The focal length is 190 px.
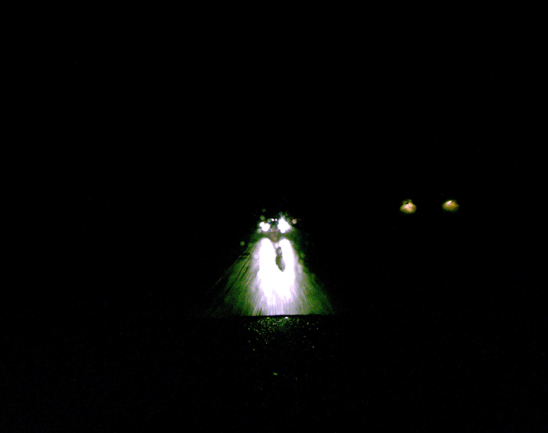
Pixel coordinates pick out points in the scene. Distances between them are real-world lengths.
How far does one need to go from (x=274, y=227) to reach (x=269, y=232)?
1.27 metres

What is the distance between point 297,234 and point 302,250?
28.8 ft

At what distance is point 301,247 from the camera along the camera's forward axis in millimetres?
10395

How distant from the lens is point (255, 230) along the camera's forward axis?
82.3ft

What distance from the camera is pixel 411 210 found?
69.0 m

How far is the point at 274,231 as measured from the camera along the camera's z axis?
1567cm

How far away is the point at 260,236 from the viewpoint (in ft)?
54.5

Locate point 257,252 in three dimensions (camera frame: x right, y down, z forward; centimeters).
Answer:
(-85, 164, 937)

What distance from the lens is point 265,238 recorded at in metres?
15.6

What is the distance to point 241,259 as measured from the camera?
7846 mm

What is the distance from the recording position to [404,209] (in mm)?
68927

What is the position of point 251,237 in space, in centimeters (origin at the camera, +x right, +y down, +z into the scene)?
(-203, 160, 1668)

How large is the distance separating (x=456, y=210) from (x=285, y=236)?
82.2 metres

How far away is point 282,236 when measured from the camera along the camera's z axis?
666 inches

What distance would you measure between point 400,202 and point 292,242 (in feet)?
236

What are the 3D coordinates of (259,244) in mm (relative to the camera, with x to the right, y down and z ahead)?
(-955, 1606, 11812)

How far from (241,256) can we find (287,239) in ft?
21.5

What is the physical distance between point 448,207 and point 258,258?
3429 inches
